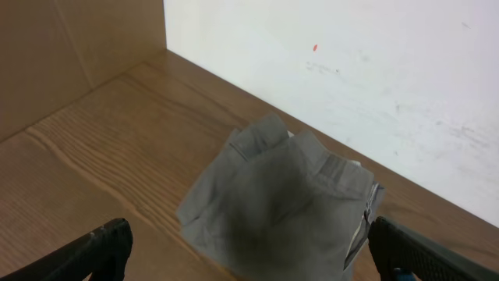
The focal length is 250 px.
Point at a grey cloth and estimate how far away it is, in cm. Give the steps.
Pixel: (276, 211)
Edges: (209, 164), (356, 253)
Size in pixels = sqrt((356 - 209)^2 + (253 - 164)^2) = 172 px
Actual size: about 25.3 cm
Distance from the camera = focal length * actual size / size in pixels = 250 * 25.3 / 172 = 36.8 cm
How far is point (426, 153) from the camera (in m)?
0.471
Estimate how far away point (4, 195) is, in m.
0.362
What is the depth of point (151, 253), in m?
0.350
